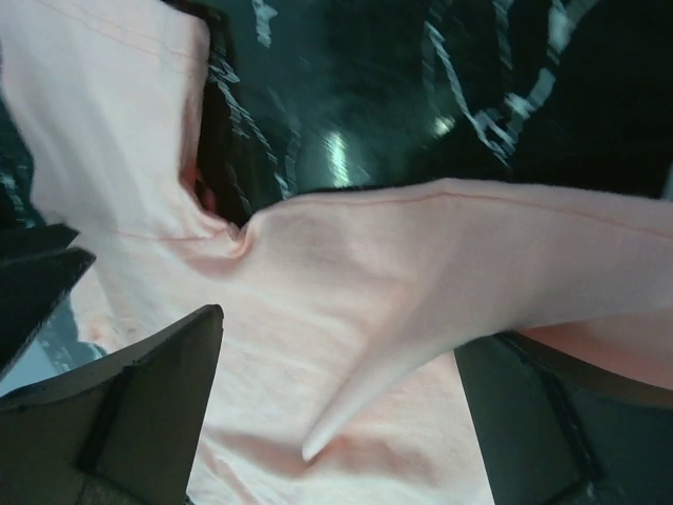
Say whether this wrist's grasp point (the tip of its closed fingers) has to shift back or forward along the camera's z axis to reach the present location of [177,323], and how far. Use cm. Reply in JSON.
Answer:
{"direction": "back", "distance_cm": 3.5}

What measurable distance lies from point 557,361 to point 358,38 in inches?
4.10

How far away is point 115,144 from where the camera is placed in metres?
0.23

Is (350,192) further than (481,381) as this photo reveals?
Yes

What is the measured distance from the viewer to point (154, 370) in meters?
0.09

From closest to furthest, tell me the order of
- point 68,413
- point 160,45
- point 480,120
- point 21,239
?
point 68,413
point 480,120
point 160,45
point 21,239

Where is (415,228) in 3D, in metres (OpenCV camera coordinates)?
(0.025, -0.009, 0.137)

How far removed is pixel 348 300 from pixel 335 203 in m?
0.04

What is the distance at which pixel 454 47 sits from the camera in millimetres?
110

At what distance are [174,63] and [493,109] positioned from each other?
0.430 ft

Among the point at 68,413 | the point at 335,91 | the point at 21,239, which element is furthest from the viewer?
the point at 21,239

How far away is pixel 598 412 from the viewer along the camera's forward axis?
0.209 feet

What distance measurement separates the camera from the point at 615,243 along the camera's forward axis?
10.4 centimetres

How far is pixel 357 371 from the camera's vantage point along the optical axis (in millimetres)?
182

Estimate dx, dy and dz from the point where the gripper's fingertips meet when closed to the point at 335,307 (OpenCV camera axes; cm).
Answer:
(0.0, 0.2, 2.8)

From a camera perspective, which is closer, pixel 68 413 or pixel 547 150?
pixel 68 413

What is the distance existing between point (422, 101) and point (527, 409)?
0.287 feet

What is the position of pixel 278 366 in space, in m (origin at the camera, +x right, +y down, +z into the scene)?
(-0.035, 0.061, 0.228)

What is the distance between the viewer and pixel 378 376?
0.556 feet

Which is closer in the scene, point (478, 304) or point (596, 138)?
point (596, 138)

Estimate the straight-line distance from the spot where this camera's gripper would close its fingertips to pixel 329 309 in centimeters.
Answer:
3.1

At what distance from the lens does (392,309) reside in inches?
6.17

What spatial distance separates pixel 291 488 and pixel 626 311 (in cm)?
23.6

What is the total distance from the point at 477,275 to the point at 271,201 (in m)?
0.09

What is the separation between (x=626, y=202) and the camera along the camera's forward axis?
0.10m

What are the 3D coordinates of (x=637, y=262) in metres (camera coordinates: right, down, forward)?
(0.074, 0.001, 0.102)

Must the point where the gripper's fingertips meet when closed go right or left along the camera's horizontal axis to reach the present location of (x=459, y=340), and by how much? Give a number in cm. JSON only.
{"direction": "right", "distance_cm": 4.1}
